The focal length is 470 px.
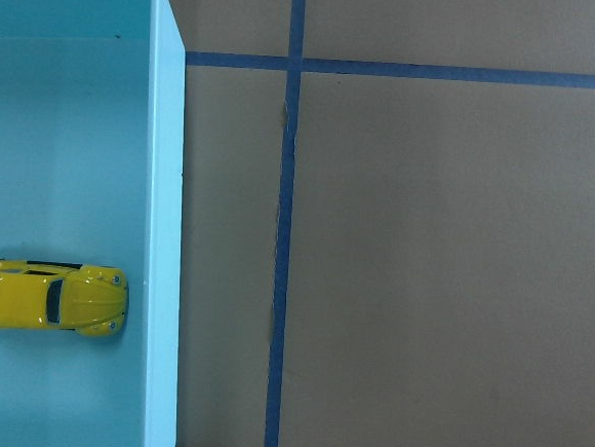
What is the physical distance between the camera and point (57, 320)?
0.31m

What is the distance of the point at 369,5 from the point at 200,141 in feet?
0.54

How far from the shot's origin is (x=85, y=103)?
0.35 metres

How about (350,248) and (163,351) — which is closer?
(163,351)

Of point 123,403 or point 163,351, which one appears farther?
point 123,403

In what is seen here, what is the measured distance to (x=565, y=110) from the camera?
14.19 inches

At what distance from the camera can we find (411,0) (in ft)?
1.18

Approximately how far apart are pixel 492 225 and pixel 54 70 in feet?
1.14

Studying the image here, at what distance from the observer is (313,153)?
0.35 meters

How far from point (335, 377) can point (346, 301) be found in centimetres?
5.7

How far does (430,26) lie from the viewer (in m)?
0.36

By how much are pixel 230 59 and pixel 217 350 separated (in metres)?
0.22

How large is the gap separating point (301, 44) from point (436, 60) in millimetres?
103

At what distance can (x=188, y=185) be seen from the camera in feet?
1.16

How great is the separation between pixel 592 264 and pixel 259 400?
0.27 m

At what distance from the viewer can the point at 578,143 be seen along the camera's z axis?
0.36m

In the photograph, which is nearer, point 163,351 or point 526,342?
point 163,351

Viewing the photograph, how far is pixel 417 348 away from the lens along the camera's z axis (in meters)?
0.35

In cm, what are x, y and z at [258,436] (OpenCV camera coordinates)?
(-2.9, 15.7, 34.8)

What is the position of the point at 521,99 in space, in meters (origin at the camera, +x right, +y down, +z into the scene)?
(0.169, -0.094, 0.360)

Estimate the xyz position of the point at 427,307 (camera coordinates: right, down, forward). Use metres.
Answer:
(0.097, 0.063, 0.354)
